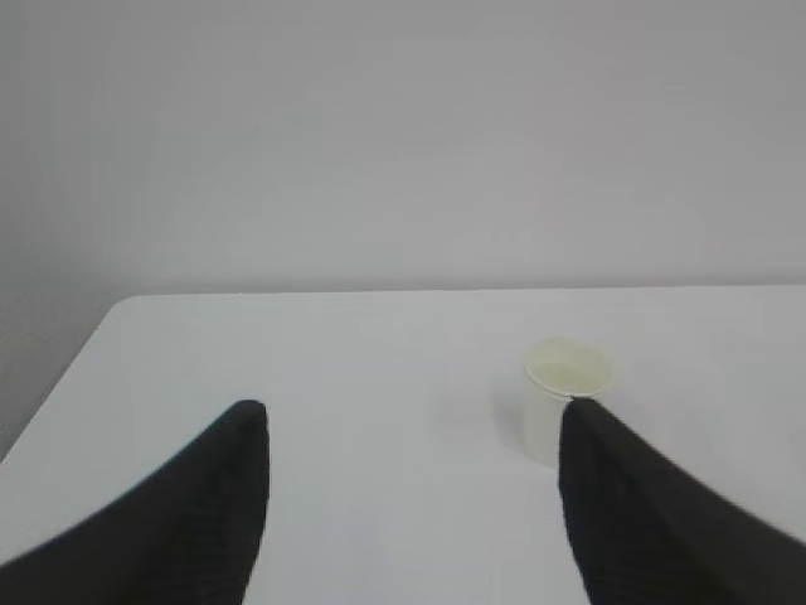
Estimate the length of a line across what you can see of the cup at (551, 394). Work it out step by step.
Real size: about 9.0 cm
Endpoints: (525, 436), (583, 344)
Size in pixels = sqrt((583 - 525)^2 + (436 - 344)^2) = 109 px
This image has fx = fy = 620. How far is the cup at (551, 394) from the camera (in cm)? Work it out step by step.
Depth = focal length * real size / size in pixels = 620 * 9.0 / 109 = 51.2 cm
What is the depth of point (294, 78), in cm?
59.8
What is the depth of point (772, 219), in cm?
70.0
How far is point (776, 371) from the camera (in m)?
0.597
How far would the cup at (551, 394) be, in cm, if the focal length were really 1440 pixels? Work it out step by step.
Depth = focal length * real size / size in pixels = 1440 * 9.0 / 109 = 118.9 cm
